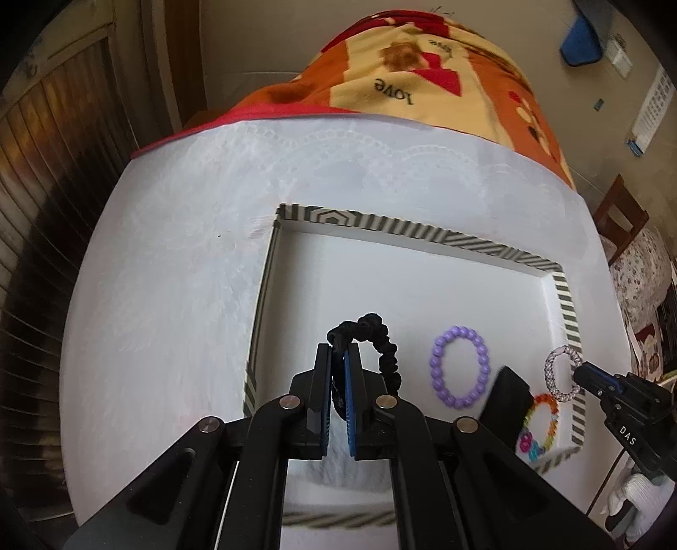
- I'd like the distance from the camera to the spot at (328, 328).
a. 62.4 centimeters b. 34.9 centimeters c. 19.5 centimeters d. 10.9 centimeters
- c. 19.5 centimeters
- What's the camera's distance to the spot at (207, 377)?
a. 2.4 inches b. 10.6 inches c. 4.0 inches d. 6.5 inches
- d. 6.5 inches
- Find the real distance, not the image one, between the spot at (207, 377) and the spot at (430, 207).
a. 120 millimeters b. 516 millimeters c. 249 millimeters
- c. 249 millimeters
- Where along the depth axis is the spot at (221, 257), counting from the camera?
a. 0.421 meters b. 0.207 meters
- b. 0.207 meters
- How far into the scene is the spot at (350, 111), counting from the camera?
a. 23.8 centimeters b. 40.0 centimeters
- a. 23.8 centimeters
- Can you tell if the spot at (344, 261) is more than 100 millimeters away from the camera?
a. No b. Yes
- b. Yes
